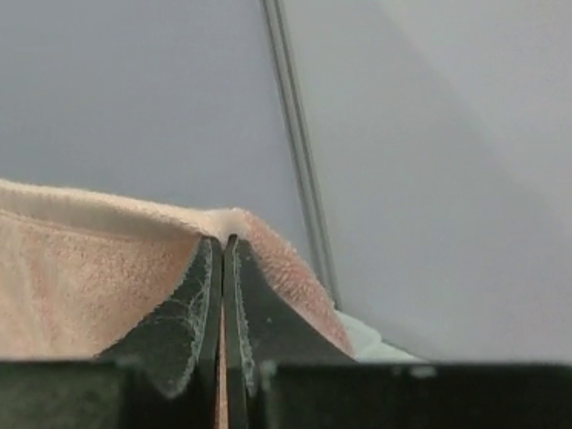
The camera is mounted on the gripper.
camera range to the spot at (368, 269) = 1.149 m.
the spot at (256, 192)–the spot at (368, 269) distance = 0.254 m.
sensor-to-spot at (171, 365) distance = 0.077 m.
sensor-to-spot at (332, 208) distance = 1.161 m.
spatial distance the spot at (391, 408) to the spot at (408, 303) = 1.097 m.
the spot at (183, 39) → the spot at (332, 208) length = 0.426 m.
